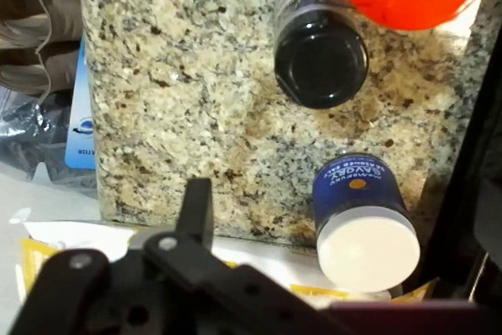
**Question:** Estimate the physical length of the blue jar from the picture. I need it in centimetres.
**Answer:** 9.7

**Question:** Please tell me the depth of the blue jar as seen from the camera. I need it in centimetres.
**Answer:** 31.3

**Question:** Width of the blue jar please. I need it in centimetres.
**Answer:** 5.9

